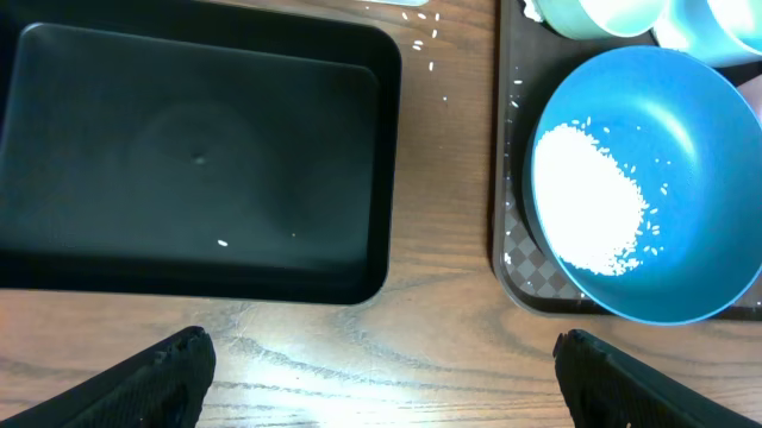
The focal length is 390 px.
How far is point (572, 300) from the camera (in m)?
0.304
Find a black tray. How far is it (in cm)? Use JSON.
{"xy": [199, 113], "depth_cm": 26.9}
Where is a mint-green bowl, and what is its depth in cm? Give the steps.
Location: (586, 19)
Endpoints: (545, 19), (656, 19)
Apparent size = 656 − 545 = 111 px
Actual size ≈ 8.2 cm
Depth = focal length × actual size / apparent size = 390 × 8.2 / 111 = 28.8 cm
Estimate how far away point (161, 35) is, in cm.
26.5
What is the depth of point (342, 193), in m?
0.281
